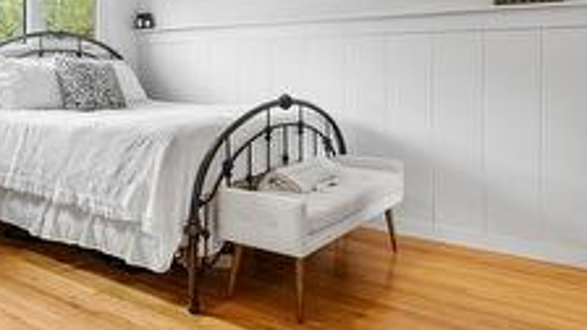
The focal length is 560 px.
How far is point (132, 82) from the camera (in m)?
4.508
